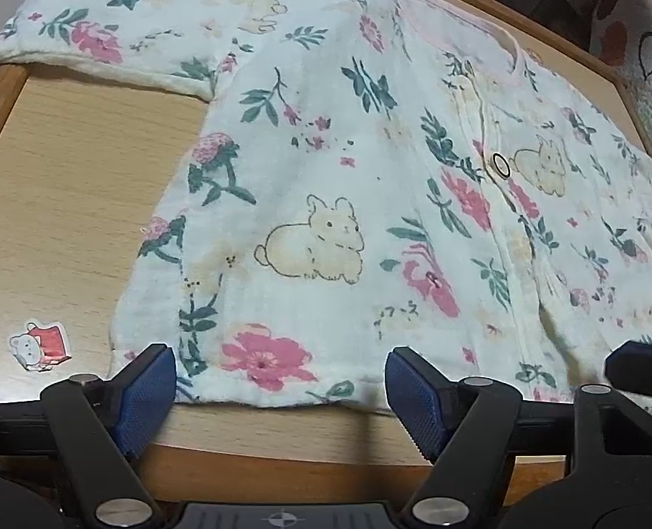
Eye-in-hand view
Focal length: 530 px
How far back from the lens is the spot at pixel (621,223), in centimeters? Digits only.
32.2
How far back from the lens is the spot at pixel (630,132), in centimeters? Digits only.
42.7
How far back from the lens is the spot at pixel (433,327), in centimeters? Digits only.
21.4
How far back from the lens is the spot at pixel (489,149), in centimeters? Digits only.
28.7
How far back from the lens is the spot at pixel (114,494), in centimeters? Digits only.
6.5
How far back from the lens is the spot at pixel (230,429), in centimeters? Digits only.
16.6
